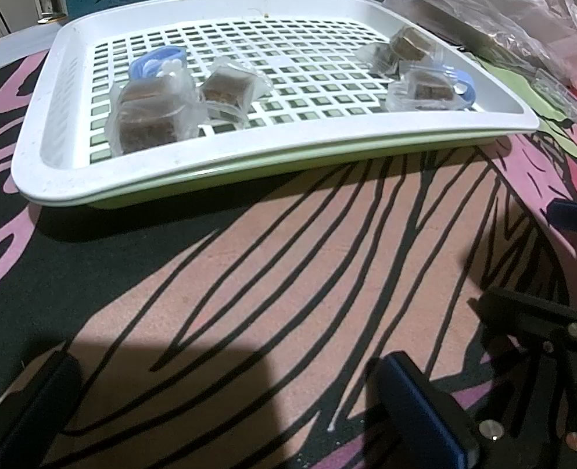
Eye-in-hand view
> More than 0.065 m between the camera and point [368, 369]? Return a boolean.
True
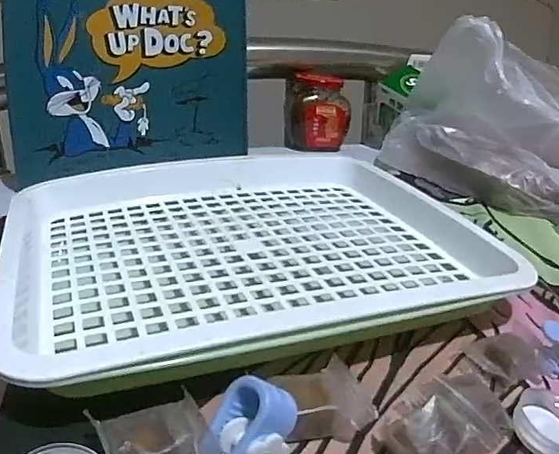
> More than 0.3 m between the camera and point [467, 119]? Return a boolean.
True
